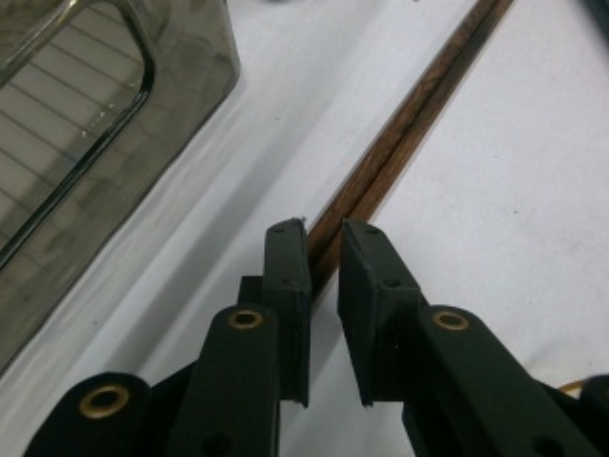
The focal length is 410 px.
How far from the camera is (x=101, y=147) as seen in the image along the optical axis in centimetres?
9.8

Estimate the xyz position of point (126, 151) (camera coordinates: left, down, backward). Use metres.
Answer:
(0.047, -0.020, -0.107)

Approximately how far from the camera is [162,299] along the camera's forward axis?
0.12 m

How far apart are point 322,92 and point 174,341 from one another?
93mm

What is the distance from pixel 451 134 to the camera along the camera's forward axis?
134 mm

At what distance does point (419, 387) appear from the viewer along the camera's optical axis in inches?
2.66

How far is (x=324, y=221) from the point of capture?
12.6 centimetres

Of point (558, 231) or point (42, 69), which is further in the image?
point (42, 69)

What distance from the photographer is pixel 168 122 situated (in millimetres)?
117

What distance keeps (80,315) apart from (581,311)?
142mm

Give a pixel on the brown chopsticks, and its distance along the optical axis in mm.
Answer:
(415, 105), 138 mm

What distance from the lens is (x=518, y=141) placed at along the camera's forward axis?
133 millimetres

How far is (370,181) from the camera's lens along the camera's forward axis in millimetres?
130

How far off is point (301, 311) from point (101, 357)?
0.07 metres

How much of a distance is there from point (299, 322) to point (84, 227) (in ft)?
0.23

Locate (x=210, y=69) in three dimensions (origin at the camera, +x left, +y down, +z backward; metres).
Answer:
(0.028, -0.047, -0.122)

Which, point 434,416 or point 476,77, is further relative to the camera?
point 476,77

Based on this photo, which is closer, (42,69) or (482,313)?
(482,313)
